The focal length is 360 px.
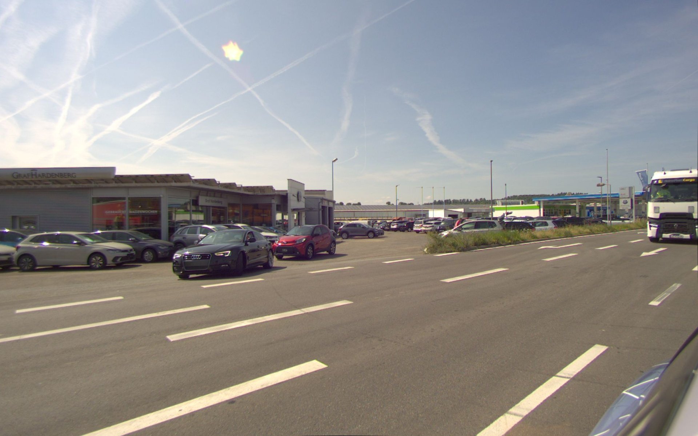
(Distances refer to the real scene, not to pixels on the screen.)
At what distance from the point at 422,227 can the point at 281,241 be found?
30799 millimetres

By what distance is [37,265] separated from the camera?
13.9 m

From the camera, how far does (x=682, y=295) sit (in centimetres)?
672

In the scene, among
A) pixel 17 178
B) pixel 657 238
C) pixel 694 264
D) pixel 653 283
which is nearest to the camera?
pixel 653 283

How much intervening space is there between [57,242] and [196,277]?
7990 mm

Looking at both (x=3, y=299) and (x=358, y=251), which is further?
(x=358, y=251)

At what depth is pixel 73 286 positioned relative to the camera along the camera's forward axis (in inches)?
381

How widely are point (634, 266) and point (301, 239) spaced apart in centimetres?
1178

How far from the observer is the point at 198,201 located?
21662 mm

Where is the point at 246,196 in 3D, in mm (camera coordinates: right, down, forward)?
(-7621, -1271, 28062)

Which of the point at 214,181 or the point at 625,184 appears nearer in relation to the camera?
the point at 214,181

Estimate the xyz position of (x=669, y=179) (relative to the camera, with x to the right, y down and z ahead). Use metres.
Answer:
(17.24, -1.76, 19.14)

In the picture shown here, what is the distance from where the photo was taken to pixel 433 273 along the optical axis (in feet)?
30.9

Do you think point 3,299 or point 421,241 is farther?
point 421,241

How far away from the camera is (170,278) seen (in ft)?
33.9

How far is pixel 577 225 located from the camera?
26402 millimetres

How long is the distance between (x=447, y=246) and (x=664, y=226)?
13.6m

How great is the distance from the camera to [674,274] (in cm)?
900

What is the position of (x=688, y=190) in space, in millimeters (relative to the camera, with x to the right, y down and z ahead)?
(19189, -1262, 20131)

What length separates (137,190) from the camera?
18707 millimetres

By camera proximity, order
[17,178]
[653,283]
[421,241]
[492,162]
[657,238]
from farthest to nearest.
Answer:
[492,162] → [421,241] → [657,238] → [17,178] → [653,283]

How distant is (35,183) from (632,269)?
27.9 meters

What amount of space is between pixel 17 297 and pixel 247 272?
5.17m
